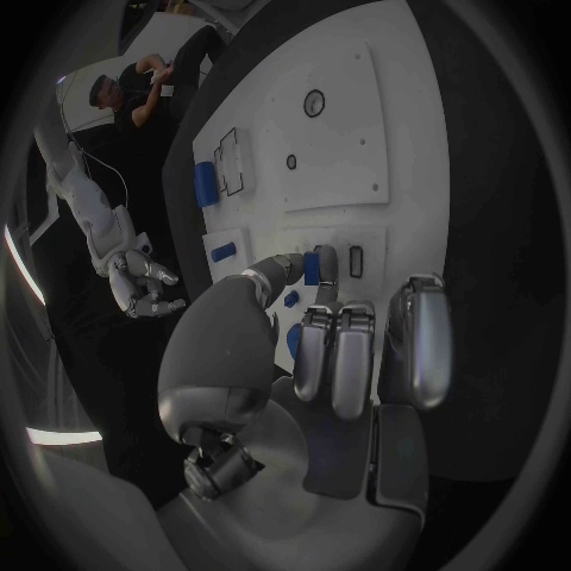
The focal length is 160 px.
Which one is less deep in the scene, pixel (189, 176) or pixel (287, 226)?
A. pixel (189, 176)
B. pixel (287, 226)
B

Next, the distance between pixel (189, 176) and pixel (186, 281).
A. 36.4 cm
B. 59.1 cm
A

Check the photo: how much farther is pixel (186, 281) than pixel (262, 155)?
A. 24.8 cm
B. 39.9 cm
B

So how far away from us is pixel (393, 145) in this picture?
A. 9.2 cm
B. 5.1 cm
A

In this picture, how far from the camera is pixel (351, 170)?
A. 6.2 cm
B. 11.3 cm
B

